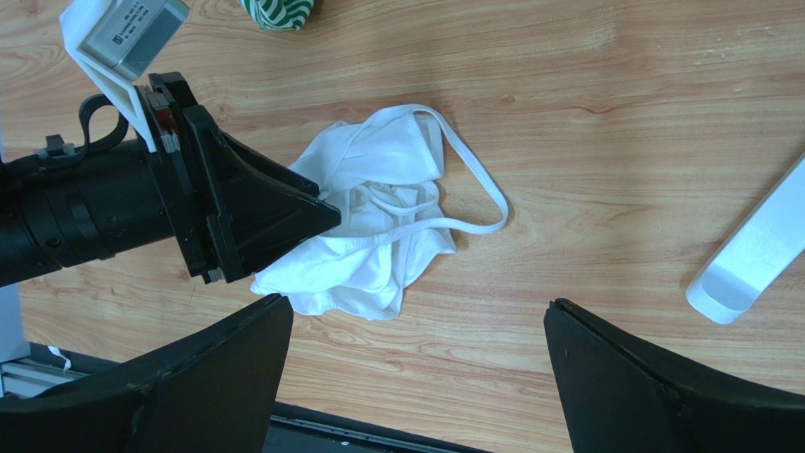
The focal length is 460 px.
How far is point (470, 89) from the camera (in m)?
0.325
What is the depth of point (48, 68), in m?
0.545
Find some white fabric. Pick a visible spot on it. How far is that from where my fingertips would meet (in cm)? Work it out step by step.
Where the fingertips would meet: at (415, 305), depth ≈ 14.9 cm
White fabric: at (374, 161), depth ≈ 32.4 cm
Ahead = object depth − fingertip depth = 32.4 − 14.9 = 17.5 cm
Right of the fingertips ≈ -3.0 cm
Down from the fingertips ≈ -8.2 cm
Straight-line distance = √(ahead² + right² + down²) = √(17.5² + (-3.0)² + (-8.2)²) = 19.6 cm
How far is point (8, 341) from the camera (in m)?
0.660
